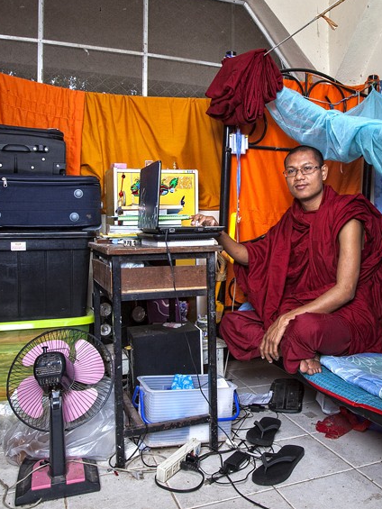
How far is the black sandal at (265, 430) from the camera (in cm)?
225.2
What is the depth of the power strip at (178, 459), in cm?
195.8
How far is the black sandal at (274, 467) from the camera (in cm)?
198.0
